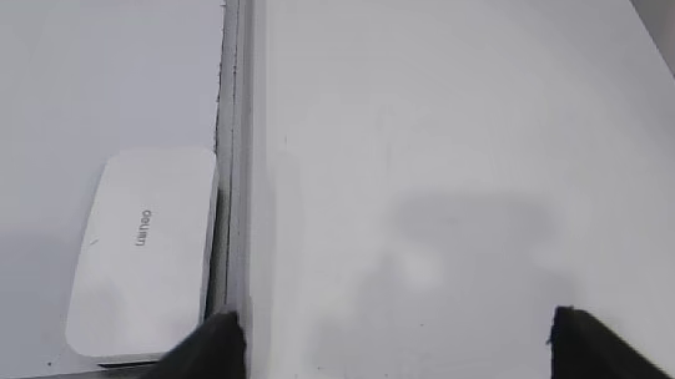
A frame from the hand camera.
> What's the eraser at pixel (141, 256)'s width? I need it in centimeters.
6.4 cm
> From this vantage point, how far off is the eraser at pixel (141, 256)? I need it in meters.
0.309 m
